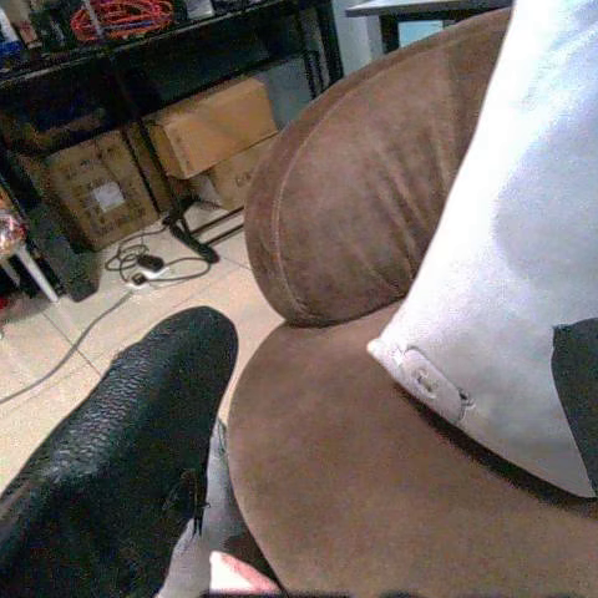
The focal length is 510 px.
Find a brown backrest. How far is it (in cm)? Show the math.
Position in the image: (353, 183)
Endpoints: (297, 324), (405, 49)
Size in pixels = sqrt((405 - 297)^2 + (324 - 49)^2) = 295 px
Physical size ≈ 42.7 cm
Distance = focal length * physical size / size in pixels = 510 * 42.7 / 295 = 73.8 cm
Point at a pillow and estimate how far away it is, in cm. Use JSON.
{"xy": [596, 204], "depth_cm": 30.6}
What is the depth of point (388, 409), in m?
0.572
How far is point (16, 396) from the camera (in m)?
1.411
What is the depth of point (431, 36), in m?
0.728
